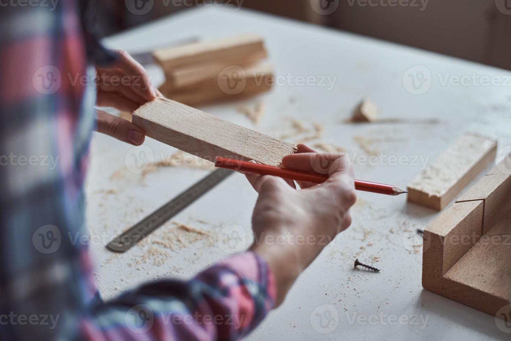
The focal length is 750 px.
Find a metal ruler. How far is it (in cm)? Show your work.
Position in the image: (166, 211)
Edges: (111, 250), (229, 169)
Size in pixels = sqrt((229 - 111)**2 + (250 - 169)**2) = 143 px
Real size ~ 15.2 cm
Depth = focal length * real size / size in pixels = 750 * 15.2 / 143 = 79.7 cm
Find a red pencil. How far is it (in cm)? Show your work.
Position in the image: (300, 176)
Edges: (214, 160), (406, 191)
Size in pixels = sqrt((406 - 214)**2 + (191 - 160)**2) = 194 px
Real size ~ 15.8 cm
Depth = focal length * real size / size in pixels = 750 * 15.8 / 194 = 61.1 cm
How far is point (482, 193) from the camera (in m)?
0.683
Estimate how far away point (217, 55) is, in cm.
106.7
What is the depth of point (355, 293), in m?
0.672
